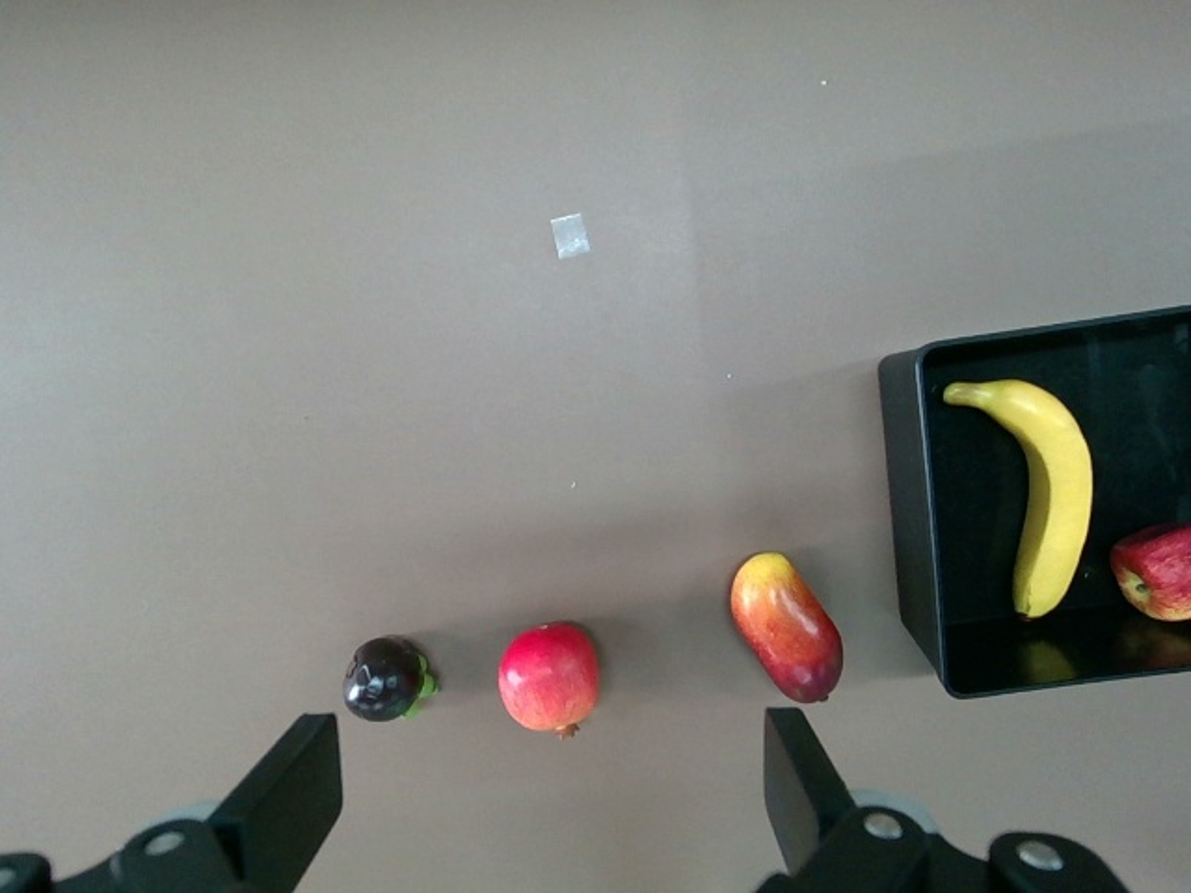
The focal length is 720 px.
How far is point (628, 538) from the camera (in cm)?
57.5
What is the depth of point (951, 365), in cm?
54.6
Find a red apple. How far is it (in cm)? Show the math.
Position in the image: (1150, 559)
Edge pixels: (1150, 527), (1150, 616)
Apparent size = 616 - 527 = 89 px
True size ≈ 6.7 cm
Depth = focal length * true size / apparent size = 720 * 6.7 / 89 = 54.2 cm
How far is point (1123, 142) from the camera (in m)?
0.52
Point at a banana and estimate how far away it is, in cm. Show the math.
Position in the image: (1028, 410)
Edge pixels: (1001, 380), (1070, 580)
Apparent size = sqrt((1070 - 1001)^2 + (580 - 380)^2) = 212 px
True size ≈ 15.9 cm
Depth = focal length * true size / apparent size = 720 * 15.9 / 212 = 54.0 cm
